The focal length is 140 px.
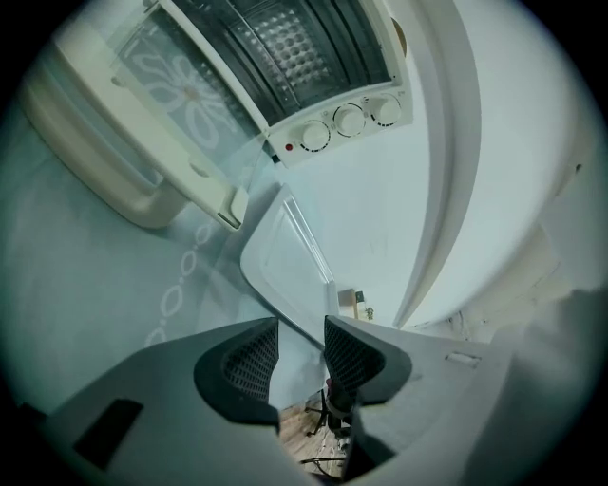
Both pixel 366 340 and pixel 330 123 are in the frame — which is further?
pixel 330 123

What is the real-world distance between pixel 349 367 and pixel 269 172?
10.96 inches

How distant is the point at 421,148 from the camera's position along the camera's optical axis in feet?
1.427

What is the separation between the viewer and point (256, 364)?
7.3 centimetres

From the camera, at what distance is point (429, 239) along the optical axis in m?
0.803

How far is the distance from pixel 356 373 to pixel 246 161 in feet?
0.814

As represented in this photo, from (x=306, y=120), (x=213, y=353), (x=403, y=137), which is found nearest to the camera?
(x=213, y=353)

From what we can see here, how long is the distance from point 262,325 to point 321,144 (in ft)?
0.806

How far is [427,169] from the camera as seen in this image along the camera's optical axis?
0.494m

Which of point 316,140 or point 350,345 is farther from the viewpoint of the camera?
point 316,140

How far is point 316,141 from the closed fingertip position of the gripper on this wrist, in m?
0.227

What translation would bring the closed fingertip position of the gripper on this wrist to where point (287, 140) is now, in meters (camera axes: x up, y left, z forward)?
(0.218, 0.035, 0.088)

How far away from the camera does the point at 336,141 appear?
20.1 centimetres

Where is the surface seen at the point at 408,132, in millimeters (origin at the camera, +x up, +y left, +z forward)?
(439, -404, 402)

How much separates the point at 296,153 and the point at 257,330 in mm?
247

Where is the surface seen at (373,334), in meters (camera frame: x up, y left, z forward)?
(-0.052, -0.040, 0.070)

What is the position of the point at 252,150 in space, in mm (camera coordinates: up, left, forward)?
(144, 80, 189)

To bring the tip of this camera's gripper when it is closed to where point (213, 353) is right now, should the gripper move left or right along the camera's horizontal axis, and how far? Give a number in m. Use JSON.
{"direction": "left", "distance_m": 0.050}

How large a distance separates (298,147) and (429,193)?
2.485 ft

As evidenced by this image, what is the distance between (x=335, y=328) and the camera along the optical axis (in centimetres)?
8.9

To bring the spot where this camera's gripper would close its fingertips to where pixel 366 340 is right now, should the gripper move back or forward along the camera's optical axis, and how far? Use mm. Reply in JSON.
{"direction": "back", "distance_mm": 45}

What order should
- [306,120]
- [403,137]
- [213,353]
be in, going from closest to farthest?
[213,353]
[306,120]
[403,137]

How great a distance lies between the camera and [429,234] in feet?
2.534

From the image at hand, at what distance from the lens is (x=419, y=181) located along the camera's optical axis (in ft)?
1.779

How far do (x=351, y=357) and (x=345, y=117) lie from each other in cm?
26.8

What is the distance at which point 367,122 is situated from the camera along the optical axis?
0.569 ft

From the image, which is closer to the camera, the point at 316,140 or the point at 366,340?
the point at 366,340
